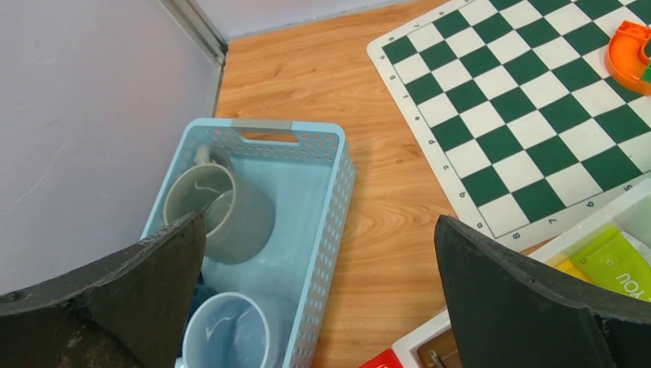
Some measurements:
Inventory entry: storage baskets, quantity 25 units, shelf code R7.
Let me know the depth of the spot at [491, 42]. About 49.1cm from the camera.
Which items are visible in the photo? Two mugs, a light blue basket, a checkered board, an orange round object, a white container with colourful items, and black gripper fingers.
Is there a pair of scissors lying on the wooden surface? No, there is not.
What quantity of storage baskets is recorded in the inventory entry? 25 units
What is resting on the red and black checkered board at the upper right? The checkered board is in fact green and white, and an orange round object rests on it.
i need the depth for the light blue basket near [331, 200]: 39.0cm.
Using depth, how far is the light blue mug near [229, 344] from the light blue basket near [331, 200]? It's about 18.6cm.
